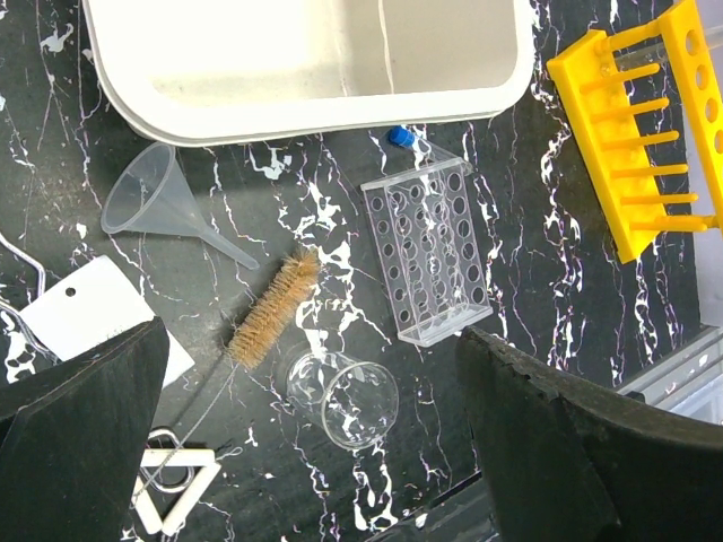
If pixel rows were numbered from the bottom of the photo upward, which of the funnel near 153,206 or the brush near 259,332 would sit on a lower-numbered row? the brush
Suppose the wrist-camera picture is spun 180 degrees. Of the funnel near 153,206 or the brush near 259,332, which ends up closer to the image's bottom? the funnel
